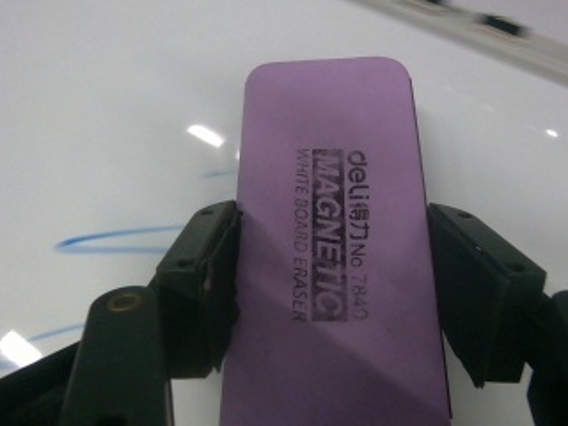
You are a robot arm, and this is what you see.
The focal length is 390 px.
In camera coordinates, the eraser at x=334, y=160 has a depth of 9.1 cm.
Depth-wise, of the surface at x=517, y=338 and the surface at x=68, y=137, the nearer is the surface at x=517, y=338.
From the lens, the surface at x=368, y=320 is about 8.0 cm away.
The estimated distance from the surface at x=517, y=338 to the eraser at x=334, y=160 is 5.1 cm.
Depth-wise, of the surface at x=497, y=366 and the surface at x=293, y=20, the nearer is the surface at x=497, y=366.
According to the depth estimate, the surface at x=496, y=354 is 6.8 cm from the camera.
